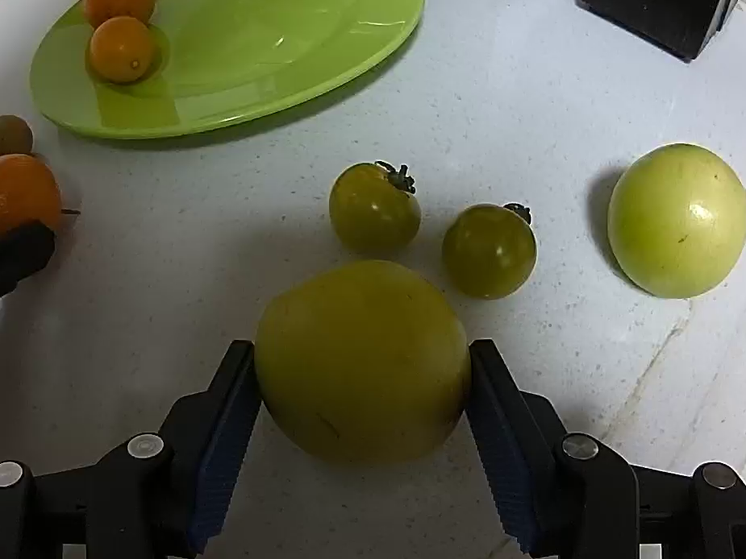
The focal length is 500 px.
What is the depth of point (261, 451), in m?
0.124
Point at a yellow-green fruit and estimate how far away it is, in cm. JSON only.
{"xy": [361, 352], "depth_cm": 9.4}
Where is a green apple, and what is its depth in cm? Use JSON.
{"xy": [679, 206], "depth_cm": 12.3}
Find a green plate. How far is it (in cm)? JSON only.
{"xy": [267, 18], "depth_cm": 25.3}
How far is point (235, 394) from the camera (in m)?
0.091
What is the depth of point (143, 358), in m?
0.142
